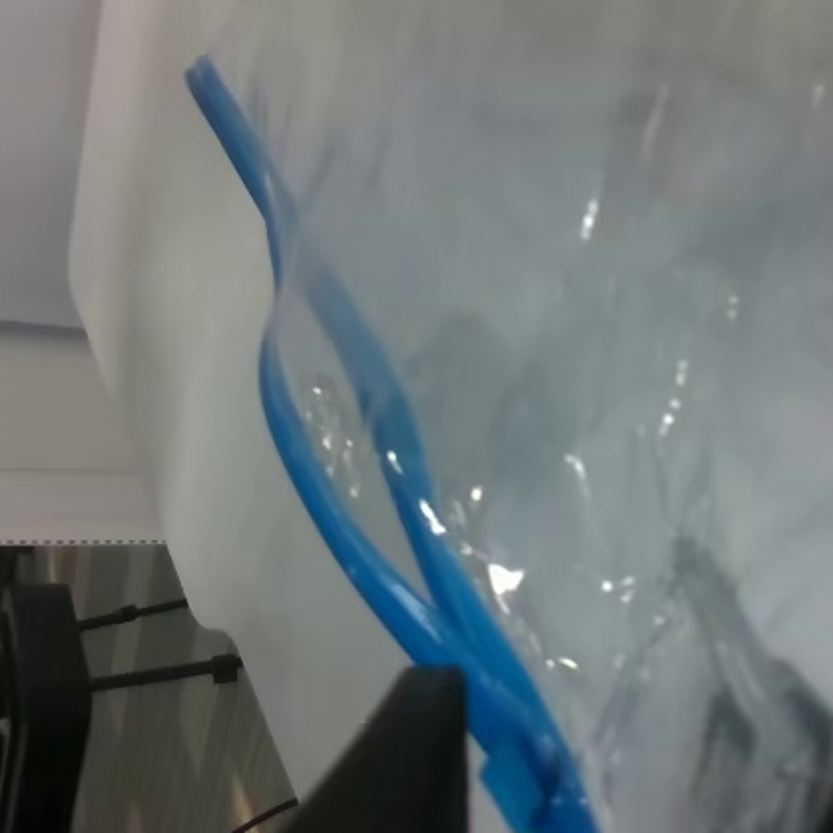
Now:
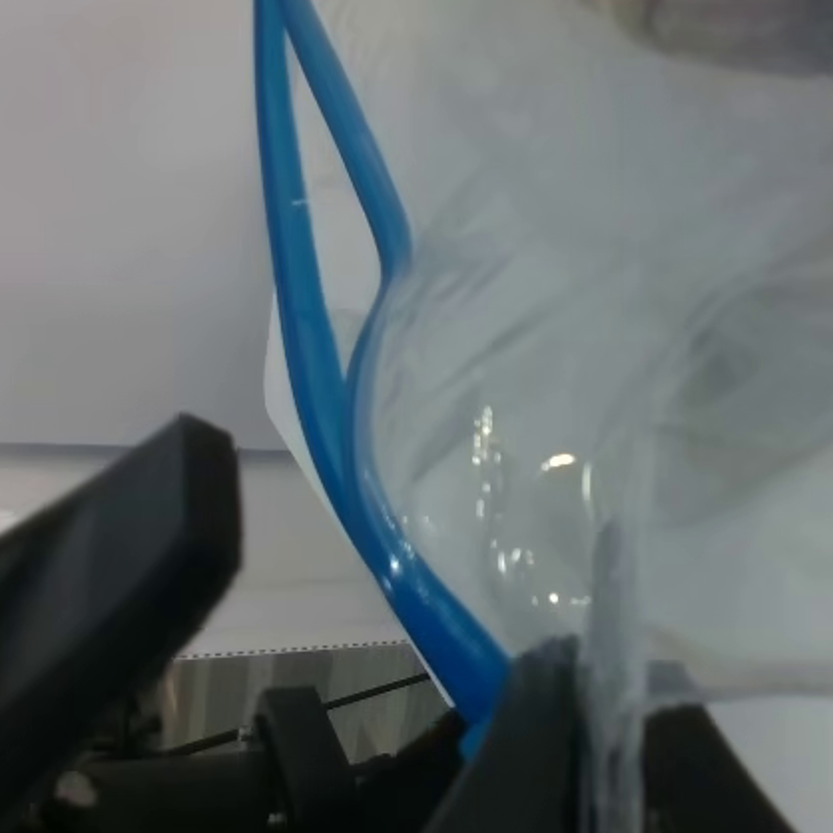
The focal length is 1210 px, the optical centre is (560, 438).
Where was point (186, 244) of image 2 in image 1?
out of view
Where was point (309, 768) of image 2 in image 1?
[42, 675]
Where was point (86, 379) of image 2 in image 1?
out of view
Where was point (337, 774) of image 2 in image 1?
[73, 683]
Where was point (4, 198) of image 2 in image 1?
out of view
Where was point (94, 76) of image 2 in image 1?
out of view
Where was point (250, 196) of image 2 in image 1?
[59, 46]
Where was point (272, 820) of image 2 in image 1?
out of view
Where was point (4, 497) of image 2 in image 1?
out of view
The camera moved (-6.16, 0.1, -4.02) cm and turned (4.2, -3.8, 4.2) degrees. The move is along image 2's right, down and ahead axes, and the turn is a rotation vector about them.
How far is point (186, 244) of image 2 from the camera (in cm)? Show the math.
In image 1: out of view, so can't triangulate
Depth by eye ≈ 83.9 cm
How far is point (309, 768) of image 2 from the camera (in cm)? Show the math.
In image 1: (42, 675)
Lens distortion: small
With the camera's turn undone = (42, 675) rotated by (-4.2, 3.8, -4.2) degrees = (148, 796)
Parallax in x = 148 - 309 = -161 px
Pixels from centre = 148 - 560 = -412 px
Depth = (focal length × move right - pixels from centre × move ahead) / parallax = (1210 × (-6.16) - (-412) × (-4.02)) / (-161) = (-7453.6 - 1656.24) / (-161) = -9109.84 / (-161) = 56.6 cm
